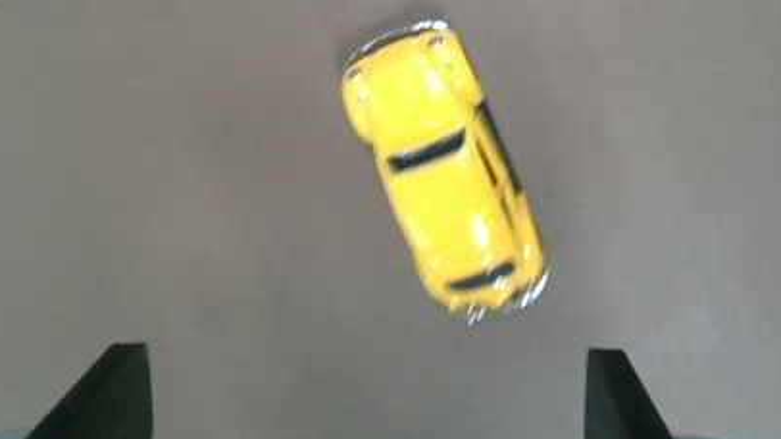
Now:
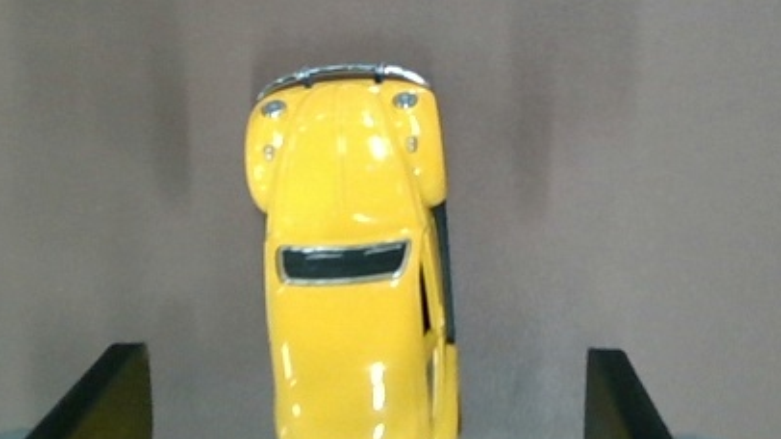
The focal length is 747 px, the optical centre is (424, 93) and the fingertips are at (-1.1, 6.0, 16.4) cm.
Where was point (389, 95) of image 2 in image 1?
[424, 42]
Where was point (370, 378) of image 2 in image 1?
[470, 223]
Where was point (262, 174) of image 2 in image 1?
[361, 118]
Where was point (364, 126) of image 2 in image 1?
[415, 66]
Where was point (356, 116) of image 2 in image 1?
[408, 62]
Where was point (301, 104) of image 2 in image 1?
[371, 66]
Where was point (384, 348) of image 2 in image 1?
[471, 199]
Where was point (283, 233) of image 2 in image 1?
[386, 149]
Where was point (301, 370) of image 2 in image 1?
[425, 230]
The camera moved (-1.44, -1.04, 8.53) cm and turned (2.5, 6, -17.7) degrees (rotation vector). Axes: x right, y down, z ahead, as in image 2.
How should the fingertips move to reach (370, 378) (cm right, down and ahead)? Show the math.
In image 1: (470, 223)
Lens distortion: small
With the camera's turn undone = (470, 223) rotated by (-2.5, -6, 17.7) degrees = (346, 253)
Shift in y = 253 - 378 = -125 px
Pixels from centre = 253 - 93 = 160 px
Depth = (focal length · move down - pixels from centre · move ahead) / shift = (747 · (-1.04) - 160 · 8.53) / (-125) = (-776.88 - 1364.8) / (-125) = -2141.68 / (-125) = 17.1 cm
Right of the camera = (x - centre x) · depth / focal length = (370 - 424) · 17.1 / 747 = -1.2 cm
Down from the camera = (y - centre y) · depth / focal length = (378 - 93) · 17.1 / 747 = 6.5 cm
Offset = (right, down, depth) - fingertips = (-1.2, 6.5, 17.1) - (-1.1, 6.0, 16.4) = (-0.1, 0.5, 0.7) cm
Between the fingers? maybe
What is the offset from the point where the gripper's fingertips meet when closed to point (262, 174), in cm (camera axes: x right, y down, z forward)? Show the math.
In image 1: (361, 118)
Lens distortion: small
With the camera's turn undone = (361, 118) rotated by (-2.5, -6, 17.7) degrees = (272, 118)
Shift in y = 118 - 174 = -56 px
Pixels from centre = 118 - 93 = 25 px
Depth = (focal length · move down - pixels from centre · move ahead) / shift = (747 · (-1.04) - 25 · 8.53) / (-56) = (-776.88 - 213.25) / (-56) = -990.13 / (-56) = 17.7 cm
Right of the camera = (x - centre x) · depth / focal length = (262 - 424) · 17.7 / 747 = -3.8 cm
Down from the camera = (y - centre y) · depth / focal length = (174 - 93) · 17.7 / 747 = 1.9 cm
Offset = (right, down, depth) - fingertips = (-3.8, 1.9, 17.7) - (-1.1, 6.0, 16.4) = (-2.7, -4.1, 1.3) cm
Between the fingers? no
